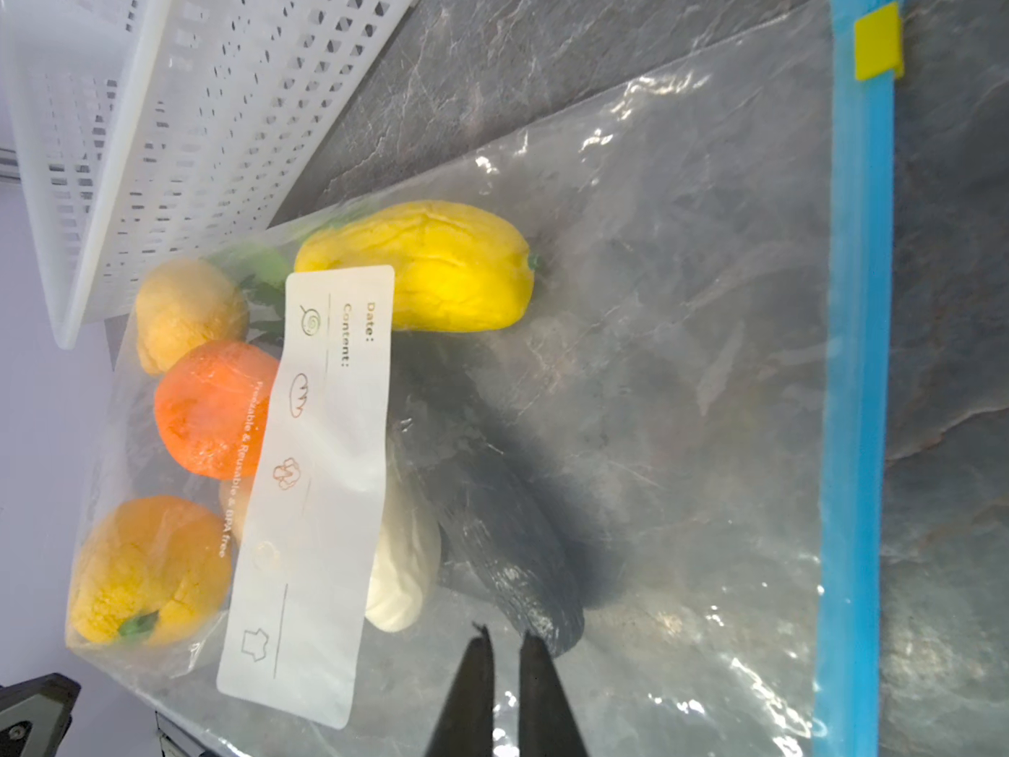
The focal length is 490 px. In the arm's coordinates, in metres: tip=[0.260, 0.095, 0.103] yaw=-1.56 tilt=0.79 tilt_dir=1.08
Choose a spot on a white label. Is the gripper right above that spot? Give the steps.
White label: pixel (295, 622)
Spot straight below the gripper: (679, 520)
Offset right in the image ≈ -0.093 m
Offset up in the image ≈ -0.031 m
Image right, in the arm's axes = (cos(yaw), sin(yaw)) = (cos(-1.56), sin(-1.56)) = (0.011, -1.000)
Image up, in the arm's axes = (-sin(yaw), cos(yaw)) = (1.000, 0.011)
Move = offset right * image right + offset up * image up = -0.093 * (0.011, -1.000) + (-0.031) * (1.000, 0.011) = (-0.032, 0.093) m
New position = tip + move = (0.260, 0.095) + (-0.032, 0.093) = (0.228, 0.188) m
Distance to move = sqrt((-0.032)^2 + 0.093^2) = 0.098 m
Lined up (within 0.02 m)? 0.098 >= 0.02, so no
